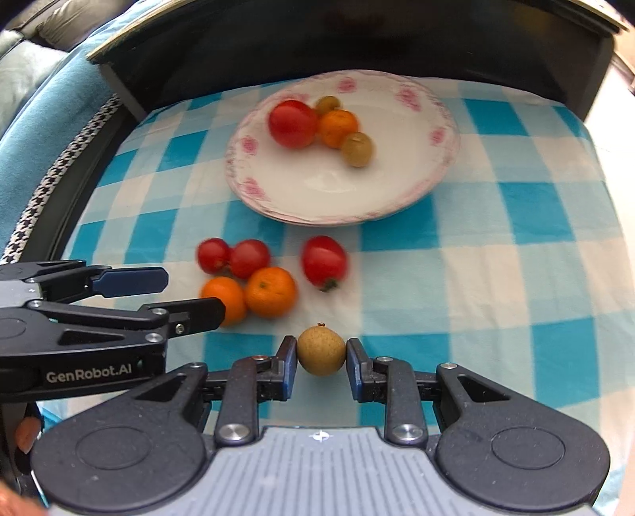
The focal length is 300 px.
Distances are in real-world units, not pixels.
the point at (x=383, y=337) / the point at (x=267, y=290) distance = 7.5 cm
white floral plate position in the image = (x=301, y=198)
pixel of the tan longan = (x=321, y=349)
